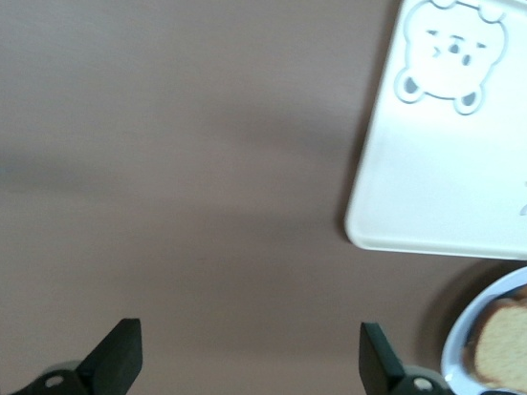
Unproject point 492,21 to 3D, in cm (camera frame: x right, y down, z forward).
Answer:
(21.9, -16.9, 34.8)

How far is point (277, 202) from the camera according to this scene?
14.39 inches

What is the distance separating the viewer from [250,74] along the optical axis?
1.057 feet

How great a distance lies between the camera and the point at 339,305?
1.385ft

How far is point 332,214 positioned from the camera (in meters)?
0.382

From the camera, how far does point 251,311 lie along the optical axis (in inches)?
15.75

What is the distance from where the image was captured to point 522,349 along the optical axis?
0.412 m

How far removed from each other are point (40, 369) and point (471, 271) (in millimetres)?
493

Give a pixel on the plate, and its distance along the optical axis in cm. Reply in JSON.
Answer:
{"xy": [457, 352], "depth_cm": 44.5}

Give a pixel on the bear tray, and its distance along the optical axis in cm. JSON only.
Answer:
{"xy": [471, 170], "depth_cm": 39.7}

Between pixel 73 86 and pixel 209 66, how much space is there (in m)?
0.108

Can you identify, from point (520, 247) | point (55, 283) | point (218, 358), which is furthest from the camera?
point (520, 247)

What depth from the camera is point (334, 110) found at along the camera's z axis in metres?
0.347

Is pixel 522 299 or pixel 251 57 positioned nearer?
pixel 251 57

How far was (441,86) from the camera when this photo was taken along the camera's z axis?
35.9 cm

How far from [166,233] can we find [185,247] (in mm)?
23

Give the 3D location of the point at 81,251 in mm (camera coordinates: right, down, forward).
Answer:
(-166, 49, 341)

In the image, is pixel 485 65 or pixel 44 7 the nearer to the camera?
pixel 44 7

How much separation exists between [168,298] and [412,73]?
32.5 centimetres
